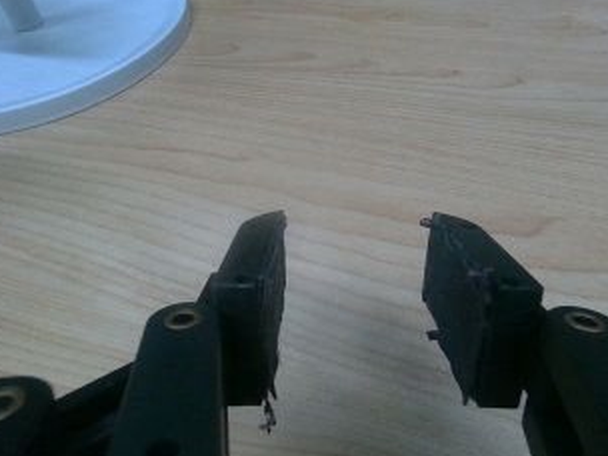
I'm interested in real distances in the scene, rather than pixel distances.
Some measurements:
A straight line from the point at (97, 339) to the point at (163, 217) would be 5.7 cm long.
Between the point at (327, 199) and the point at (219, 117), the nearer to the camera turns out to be the point at (327, 199).
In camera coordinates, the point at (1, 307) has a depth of 16.5 cm.
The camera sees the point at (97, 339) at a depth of 15.3 cm.
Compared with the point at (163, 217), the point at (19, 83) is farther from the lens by 6.1 cm.
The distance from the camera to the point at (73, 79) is 24.5 cm.
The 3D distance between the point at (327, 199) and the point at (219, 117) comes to 8.4 cm.
